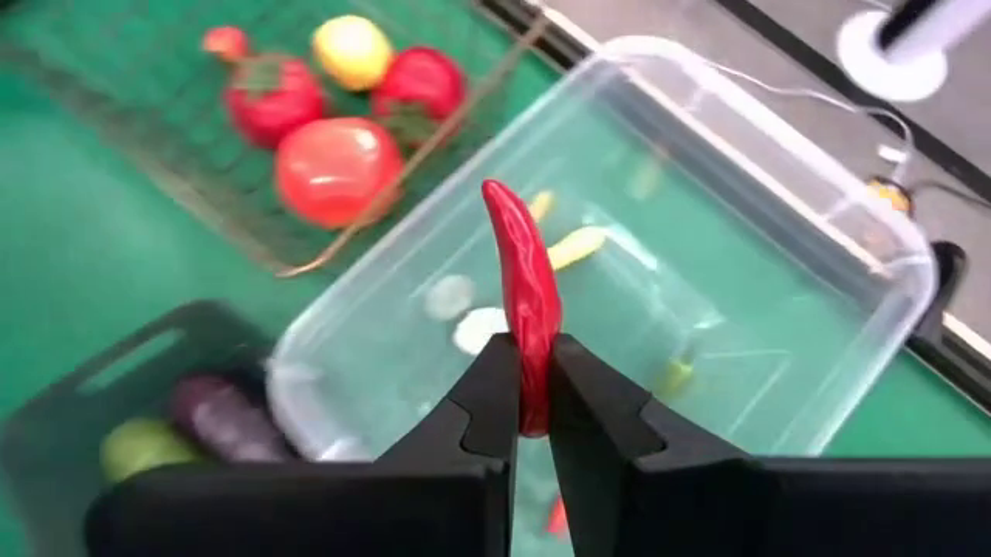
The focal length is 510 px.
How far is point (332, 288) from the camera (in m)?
0.22
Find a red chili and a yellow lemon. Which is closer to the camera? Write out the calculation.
Red chili: pixel (531, 300), depth ≈ 10.2 cm
Yellow lemon: pixel (352, 48), depth ≈ 37.6 cm
Comparison: 10.2 < 37.6
Closer: red chili
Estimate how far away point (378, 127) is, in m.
0.35
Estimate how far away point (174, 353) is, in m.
0.31
